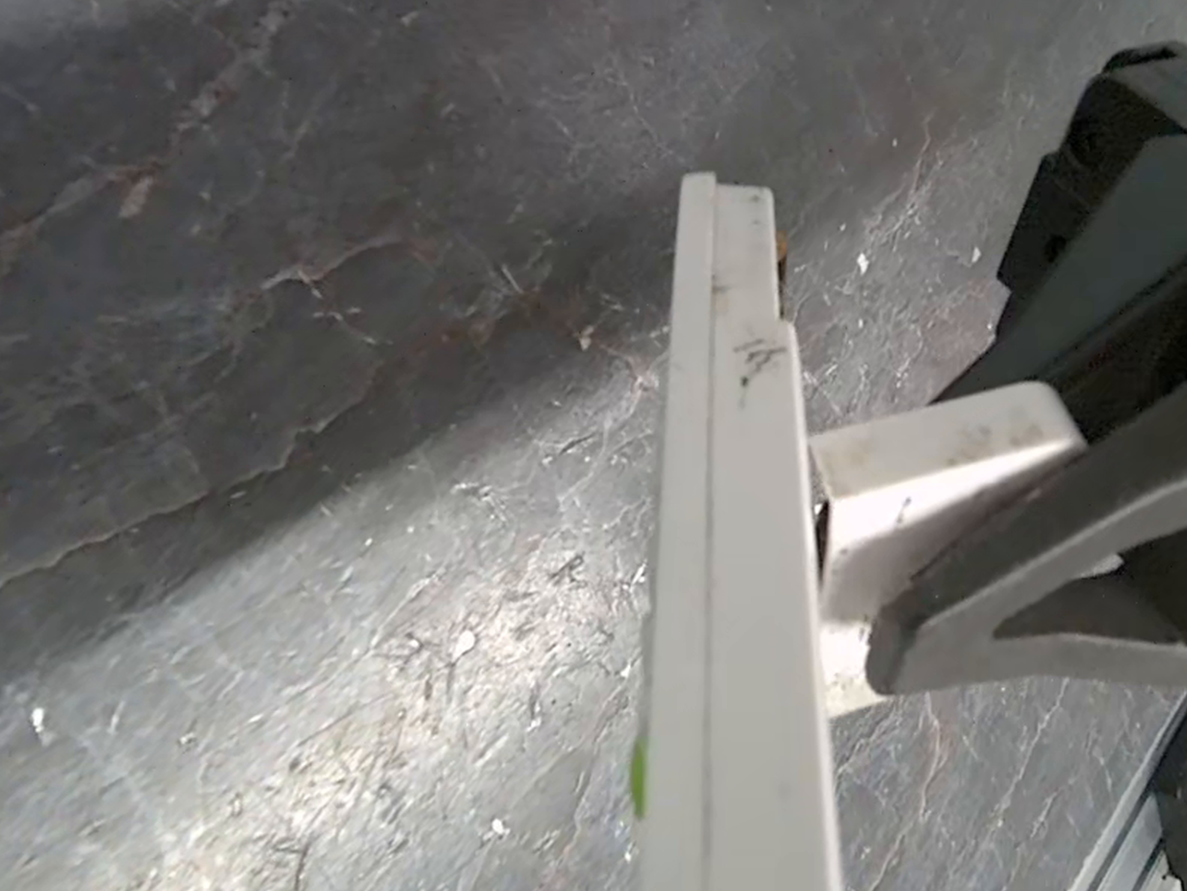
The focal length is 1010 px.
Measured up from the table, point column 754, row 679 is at one hundred three millimetres.
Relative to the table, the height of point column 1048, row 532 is one hundred three millimetres.
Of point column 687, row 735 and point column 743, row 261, point column 687, row 735 is higher.
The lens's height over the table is one hundred sixty millimetres.
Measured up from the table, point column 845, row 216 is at zero millimetres.
